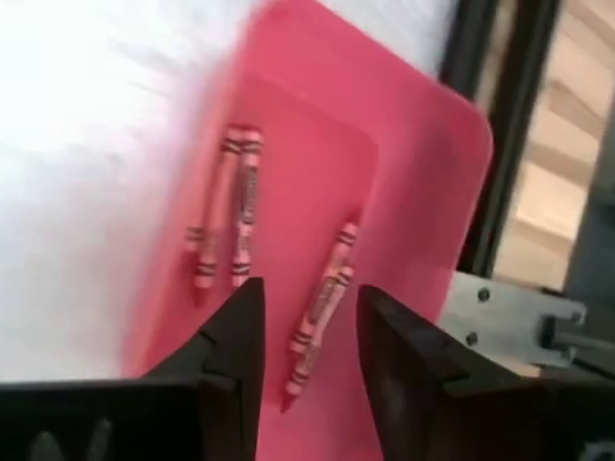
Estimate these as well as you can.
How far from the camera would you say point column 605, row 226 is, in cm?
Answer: 152.3 cm
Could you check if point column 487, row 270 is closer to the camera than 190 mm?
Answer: no
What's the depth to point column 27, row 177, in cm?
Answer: 15.5 cm
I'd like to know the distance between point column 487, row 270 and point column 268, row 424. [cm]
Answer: 17.1 cm
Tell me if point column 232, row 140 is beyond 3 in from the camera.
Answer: yes
